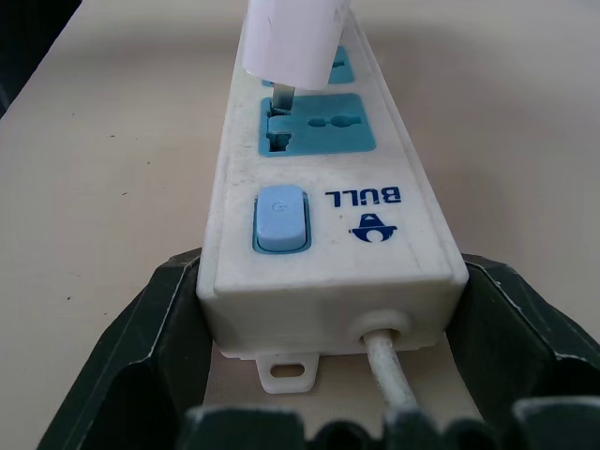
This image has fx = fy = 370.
What is the camera-relative position of the blue rocker switch, in inches, with the axes x right, y down, z forward? Answer: [-0.1, -0.2, 3.2]
How is the power strip positioned relative to the camera? Give its x, y, z in inches, where the axes are x right, y down, z forward. Answer: [0.3, 0.2, 3.0]
Identify the blue printed logo and give its position relative to the camera as x, y, z in inches, using the axes x right, y down, z forward. Answer: [0.6, 0.0, 3.2]
